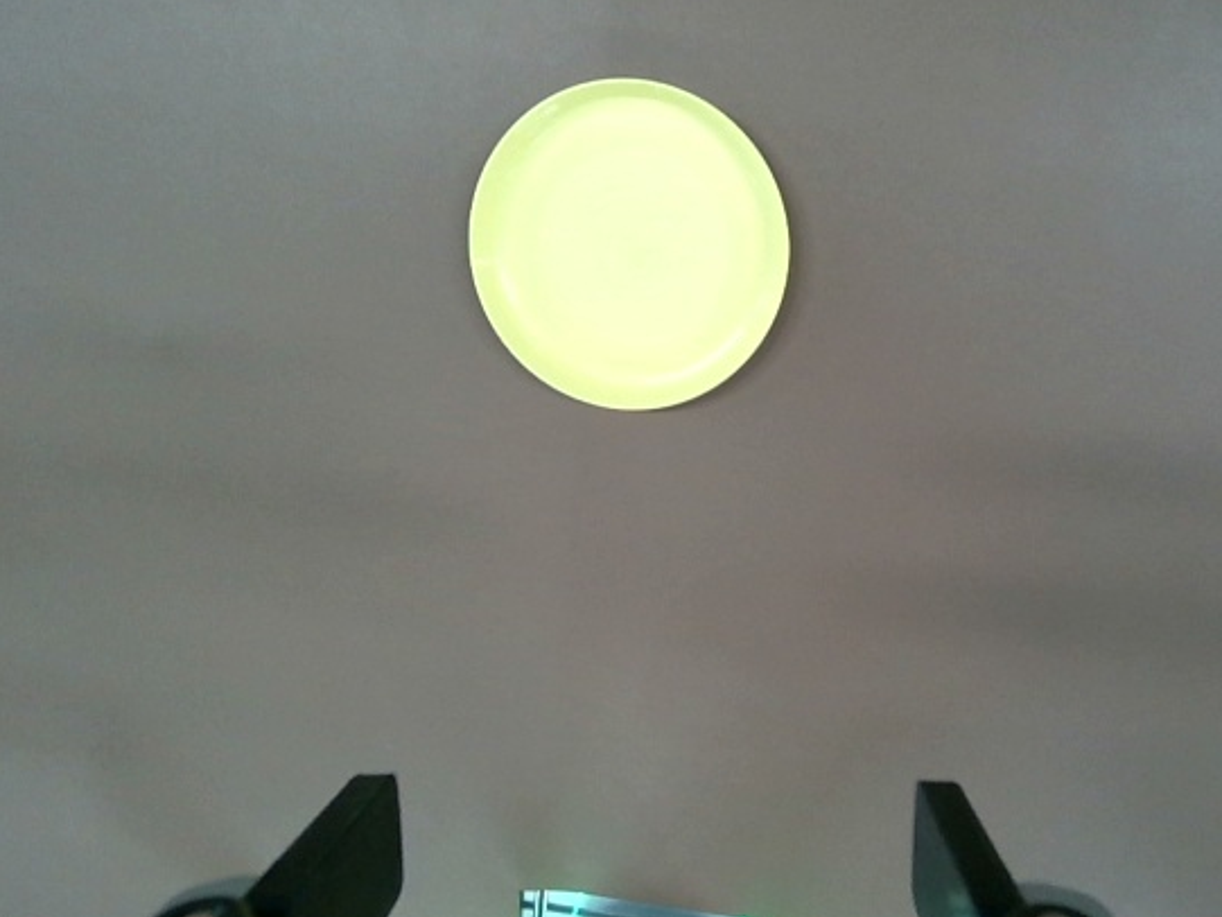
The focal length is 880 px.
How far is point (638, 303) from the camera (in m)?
0.522
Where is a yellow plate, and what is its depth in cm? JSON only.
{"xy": [631, 226], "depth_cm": 50.8}
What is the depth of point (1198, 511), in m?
0.544
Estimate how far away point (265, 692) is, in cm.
62.8
